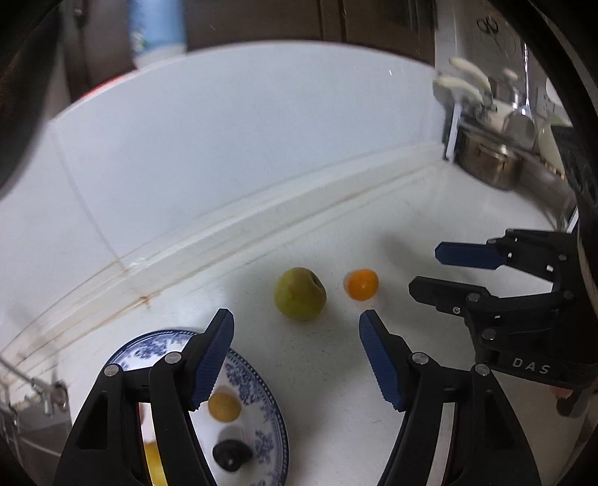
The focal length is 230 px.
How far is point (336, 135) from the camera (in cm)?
29.5
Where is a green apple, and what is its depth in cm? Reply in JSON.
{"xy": [299, 294], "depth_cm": 19.5}
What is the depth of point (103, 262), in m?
0.20
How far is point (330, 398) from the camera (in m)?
0.17
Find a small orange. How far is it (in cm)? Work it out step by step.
Location: (361, 285)
Endpoints: (344, 288), (379, 281)
Apparent span = sqrt((379 - 344)^2 + (288 - 281)^2) = 36 px
Physical span ≈ 3.7 cm
Depth = focal length * physical span / apparent span = 230 * 3.7 / 36 = 23.6 cm
